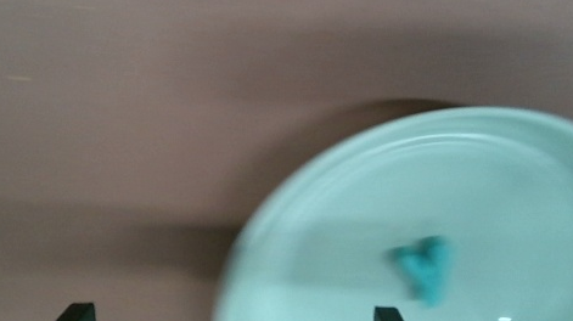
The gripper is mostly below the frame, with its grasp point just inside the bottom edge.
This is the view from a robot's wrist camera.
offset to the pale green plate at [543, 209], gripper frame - Right by 13.5 cm, up by 2.5 cm, forward by 4.9 cm.
